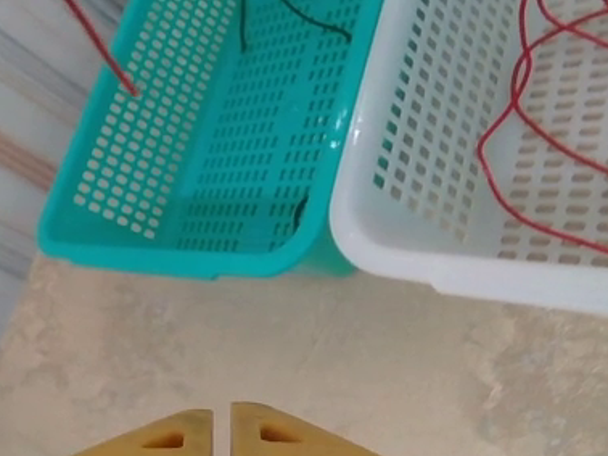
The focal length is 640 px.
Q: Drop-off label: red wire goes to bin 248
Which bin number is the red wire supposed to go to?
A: Bin 248
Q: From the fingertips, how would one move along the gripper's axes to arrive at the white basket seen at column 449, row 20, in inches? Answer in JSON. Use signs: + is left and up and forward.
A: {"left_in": -5.1, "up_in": 0.2, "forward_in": 12.3}
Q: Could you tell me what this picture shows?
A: Two plastic baskets, one teal and one white, sit side by side on a worn beige surface with red and dark wires in and around them, and the tips of a yellowish gripper show at the bottom.
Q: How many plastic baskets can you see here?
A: Two baskets
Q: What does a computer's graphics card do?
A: It processes and renders the images that appear on the screen.
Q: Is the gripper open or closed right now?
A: The gripper looks closed, with only a thin gap between its fingers.
